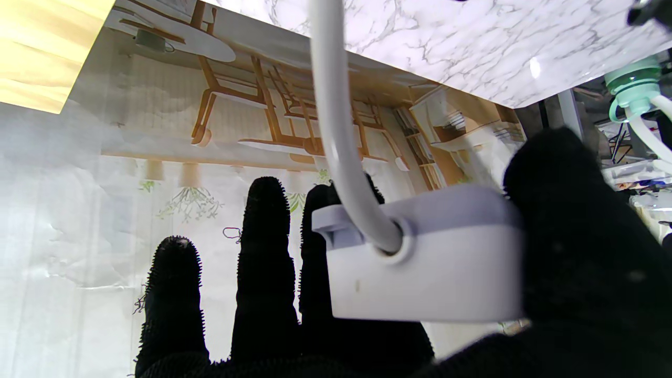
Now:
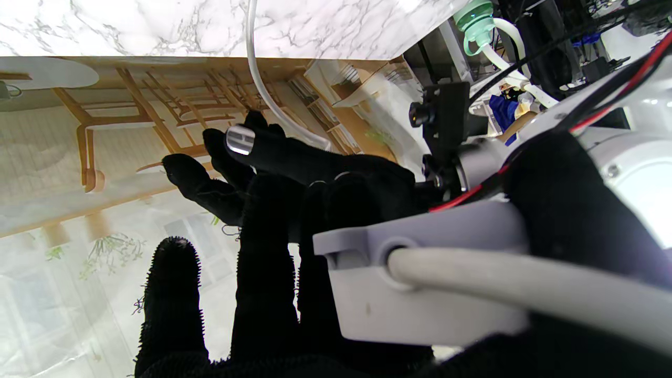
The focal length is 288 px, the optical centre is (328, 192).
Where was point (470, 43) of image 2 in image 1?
[620, 109]
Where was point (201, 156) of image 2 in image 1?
[297, 147]
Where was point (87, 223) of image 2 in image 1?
[183, 170]
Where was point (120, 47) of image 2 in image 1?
[274, 14]
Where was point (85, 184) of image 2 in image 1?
[194, 137]
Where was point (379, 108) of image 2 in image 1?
[478, 163]
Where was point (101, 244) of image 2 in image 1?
[186, 193]
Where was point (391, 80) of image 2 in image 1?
[500, 137]
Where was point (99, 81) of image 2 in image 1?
[234, 61]
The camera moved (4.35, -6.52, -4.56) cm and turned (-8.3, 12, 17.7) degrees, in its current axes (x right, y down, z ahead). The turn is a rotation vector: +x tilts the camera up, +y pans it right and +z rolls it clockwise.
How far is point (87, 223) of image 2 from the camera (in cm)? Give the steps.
Same point in image 1: (183, 170)
Lens distortion: small
With the camera's turn undone = (183, 170) rotated by (8.3, -12, -17.7) degrees = (89, 185)
Parallax in y = 185 − 223 = -38 px
Pixels from centre = 185 − 192 = -7 px
Depth = (focal length × move down − pixels from centre × move ahead) / parallax = (288 × (-6.52) − (-7) × (-4.56)) / (-38) = (-1877.76 − 31.92) / (-38) = -1909.68 / (-38) = 50.3 cm
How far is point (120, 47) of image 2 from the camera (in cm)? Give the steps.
Same point in image 1: (274, 14)
Lens distortion: small
With the camera's turn undone = (274, 14) rotated by (8.3, -12, -17.7) degrees = (127, -28)
Parallax in y = -28 − 47 = -75 px
Pixels from centre = -28 − 192 = -220 px
Depth = (focal length × move down − pixels from centre × move ahead) / parallax = (288 × (-6.52) − (-220) × (-4.56)) / (-75) = (-1877.76 − 1003.2) / (-75) = -2880.96 / (-75) = 38.4 cm
